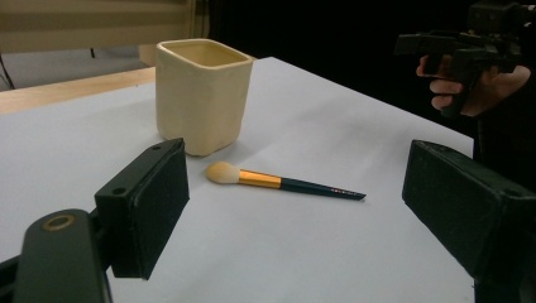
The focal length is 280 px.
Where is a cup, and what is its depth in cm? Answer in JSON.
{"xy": [204, 70], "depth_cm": 25.7}
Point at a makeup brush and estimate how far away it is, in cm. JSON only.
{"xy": [224, 173], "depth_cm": 29.1}
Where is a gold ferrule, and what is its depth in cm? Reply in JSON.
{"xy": [252, 178], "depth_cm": 29.9}
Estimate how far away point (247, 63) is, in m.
0.295
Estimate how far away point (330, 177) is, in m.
0.347
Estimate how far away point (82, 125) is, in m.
0.328
